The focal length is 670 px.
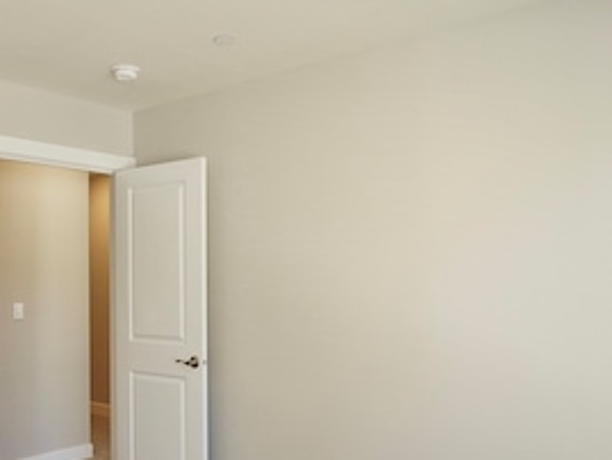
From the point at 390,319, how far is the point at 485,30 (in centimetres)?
130

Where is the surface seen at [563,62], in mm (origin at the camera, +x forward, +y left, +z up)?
(2554, -981, 629)

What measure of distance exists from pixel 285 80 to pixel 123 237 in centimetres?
142

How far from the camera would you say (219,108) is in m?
3.82

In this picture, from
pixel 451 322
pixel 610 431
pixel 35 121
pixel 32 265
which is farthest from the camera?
pixel 32 265

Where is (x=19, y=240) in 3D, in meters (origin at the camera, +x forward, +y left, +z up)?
(4.91, 2.04, -0.09)

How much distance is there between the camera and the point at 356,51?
3.21m

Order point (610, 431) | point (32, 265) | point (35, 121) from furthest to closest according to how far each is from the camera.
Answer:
point (32, 265) > point (35, 121) > point (610, 431)

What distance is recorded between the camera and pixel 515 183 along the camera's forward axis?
104 inches

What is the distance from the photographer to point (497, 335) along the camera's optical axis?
2.66 metres

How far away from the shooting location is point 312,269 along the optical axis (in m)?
3.32

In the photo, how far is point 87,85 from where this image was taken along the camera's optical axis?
149 inches

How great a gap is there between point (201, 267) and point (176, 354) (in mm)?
526

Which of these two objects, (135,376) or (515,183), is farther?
(135,376)

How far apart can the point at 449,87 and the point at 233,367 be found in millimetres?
1863

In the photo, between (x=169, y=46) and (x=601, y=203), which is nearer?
(x=601, y=203)

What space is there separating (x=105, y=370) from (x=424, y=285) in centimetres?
451

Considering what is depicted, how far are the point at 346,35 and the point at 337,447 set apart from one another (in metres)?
1.92

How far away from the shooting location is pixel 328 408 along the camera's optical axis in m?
3.24

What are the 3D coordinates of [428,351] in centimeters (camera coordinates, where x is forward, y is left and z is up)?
(287, -54, -54)

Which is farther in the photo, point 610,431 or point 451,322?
point 451,322

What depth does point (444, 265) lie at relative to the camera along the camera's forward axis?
2837 mm

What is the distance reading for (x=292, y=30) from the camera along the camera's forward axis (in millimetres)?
2965
